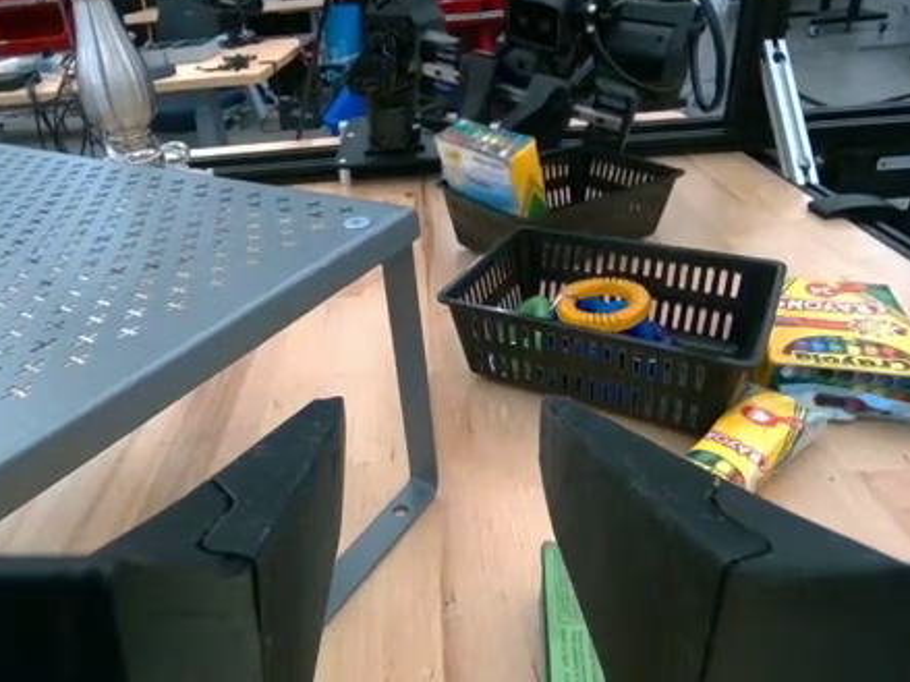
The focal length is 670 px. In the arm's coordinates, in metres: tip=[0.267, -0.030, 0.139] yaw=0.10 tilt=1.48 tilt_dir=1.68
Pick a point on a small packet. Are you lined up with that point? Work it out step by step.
Small packet: pixel (768, 425)
Going straight down, the gripper lands at: (452, 508)
Error right in the image ≈ 0.144 m
Error up in the image ≈ 0.152 m
Image right, in the arm's axes = (cos(yaw), sin(yaw)) = (cos(0.10), sin(0.10)) = (0.995, 0.100)
Image up, in the arm's axes = (-sin(yaw), cos(yaw)) = (-0.100, 0.995)
Move = error right × image right + error up × image up = 0.144 × (0.995, 0.100) + 0.152 × (-0.100, 0.995) = (0.128, 0.166) m
Target = tip + move = (0.267, -0.030) + (0.128, 0.166) = (0.395, 0.136) m
Distance to move = √(0.128² + 0.166²) = 0.210 m
Lined up (within 0.02 m)? 0.210 ≥ 0.02, so no
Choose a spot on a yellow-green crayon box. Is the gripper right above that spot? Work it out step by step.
Yellow-green crayon box: pixel (488, 156)
Going straight down, the gripper lands at: (452, 508)
Error right in the image ≈ 0.057 m
Error up in the image ≈ 0.393 m
Image right, in the arm's axes = (cos(yaw), sin(yaw)) = (cos(0.10), sin(0.10)) = (0.995, 0.100)
Image up, in the arm's axes = (-sin(yaw), cos(yaw)) = (-0.100, 0.995)
Move = error right × image right + error up × image up = 0.057 × (0.995, 0.100) + 0.393 × (-0.100, 0.995) = (0.017, 0.397) m
Target = tip + move = (0.267, -0.030) + (0.017, 0.397) = (0.284, 0.367) m
Distance to move = √(0.017² + 0.397²) = 0.397 m
Lined up (within 0.02 m)? 0.397 ≥ 0.02, so no
